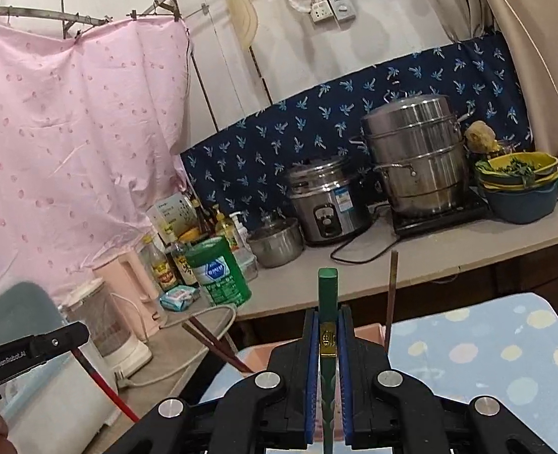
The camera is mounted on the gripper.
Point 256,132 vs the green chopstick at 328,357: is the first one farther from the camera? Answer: yes
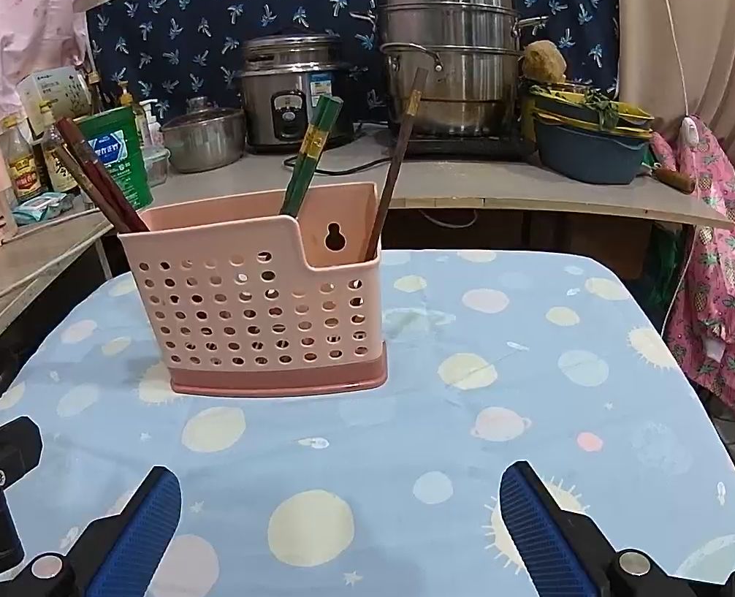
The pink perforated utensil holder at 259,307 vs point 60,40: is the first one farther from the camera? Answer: no
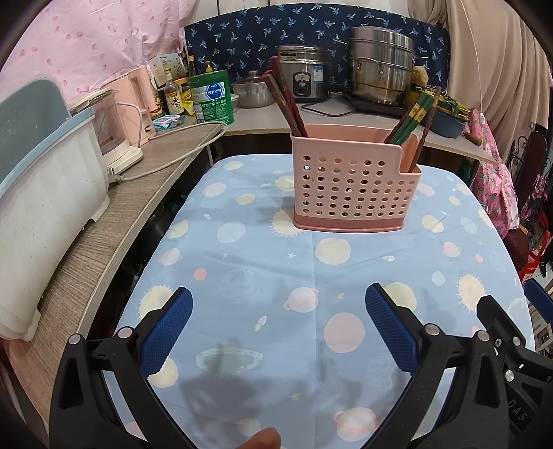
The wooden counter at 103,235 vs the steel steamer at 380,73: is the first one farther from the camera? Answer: no
